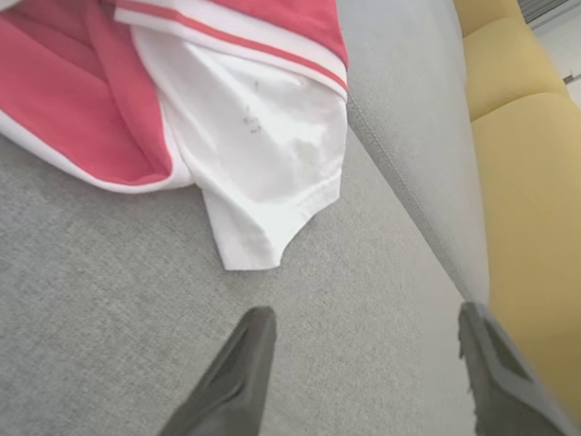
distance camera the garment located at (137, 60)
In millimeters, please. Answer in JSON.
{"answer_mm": 192}

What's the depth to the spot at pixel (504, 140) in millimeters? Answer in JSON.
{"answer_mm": 1412}

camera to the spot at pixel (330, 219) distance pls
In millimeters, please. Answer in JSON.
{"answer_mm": 320}

